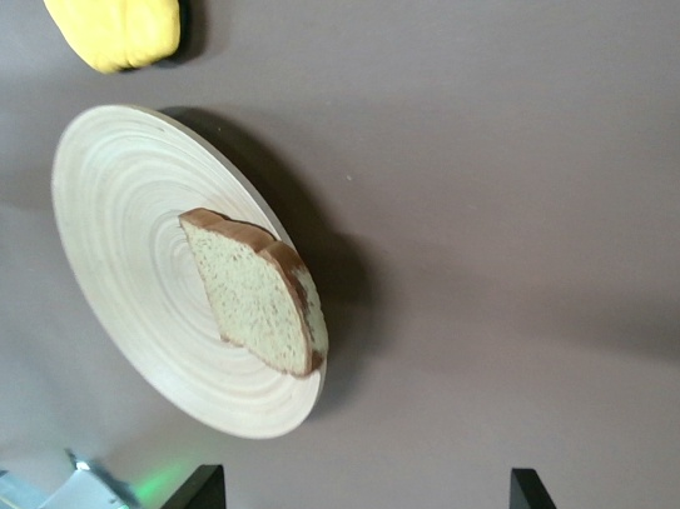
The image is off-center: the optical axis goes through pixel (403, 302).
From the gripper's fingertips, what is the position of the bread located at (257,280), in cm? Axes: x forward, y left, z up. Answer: (15.1, 8.4, 7.4)
